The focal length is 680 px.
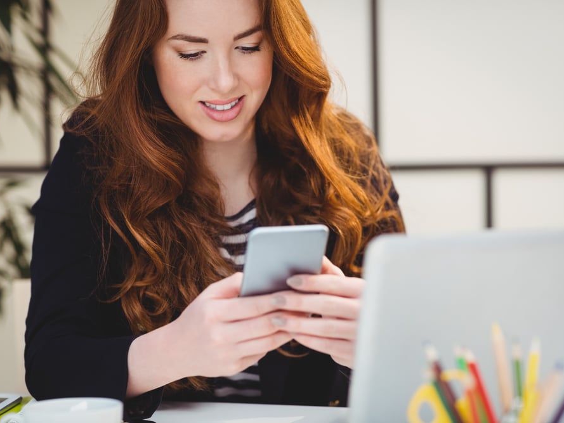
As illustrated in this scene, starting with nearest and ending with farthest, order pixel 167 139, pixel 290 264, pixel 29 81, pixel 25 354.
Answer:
pixel 290 264 < pixel 25 354 < pixel 167 139 < pixel 29 81

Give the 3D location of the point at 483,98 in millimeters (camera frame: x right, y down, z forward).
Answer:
(725, -406, 2446)

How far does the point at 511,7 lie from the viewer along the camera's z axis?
7.91 ft

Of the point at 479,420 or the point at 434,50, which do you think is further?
the point at 434,50

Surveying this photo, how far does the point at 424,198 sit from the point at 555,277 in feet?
6.35

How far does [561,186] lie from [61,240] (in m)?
1.89

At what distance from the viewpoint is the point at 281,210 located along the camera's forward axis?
53.1 inches

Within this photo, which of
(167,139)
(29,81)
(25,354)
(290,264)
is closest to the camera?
(290,264)

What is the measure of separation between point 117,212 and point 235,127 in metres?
0.26

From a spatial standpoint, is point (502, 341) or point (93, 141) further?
point (93, 141)

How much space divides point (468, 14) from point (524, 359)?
2.05 m

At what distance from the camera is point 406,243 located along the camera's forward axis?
54cm

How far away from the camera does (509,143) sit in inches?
96.4

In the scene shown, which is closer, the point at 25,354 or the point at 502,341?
the point at 502,341

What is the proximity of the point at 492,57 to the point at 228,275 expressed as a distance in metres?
1.59

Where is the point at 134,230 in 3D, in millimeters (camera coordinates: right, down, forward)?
(-263, 34, 1205)

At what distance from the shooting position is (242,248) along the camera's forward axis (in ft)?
4.31

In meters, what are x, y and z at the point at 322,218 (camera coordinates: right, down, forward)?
(0.08, 0.01, 1.35)

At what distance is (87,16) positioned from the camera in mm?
2603

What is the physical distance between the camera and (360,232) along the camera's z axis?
134 centimetres

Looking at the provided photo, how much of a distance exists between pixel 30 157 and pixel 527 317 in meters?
2.44

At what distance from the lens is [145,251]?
122cm

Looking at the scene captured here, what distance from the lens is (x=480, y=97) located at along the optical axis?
8.02ft
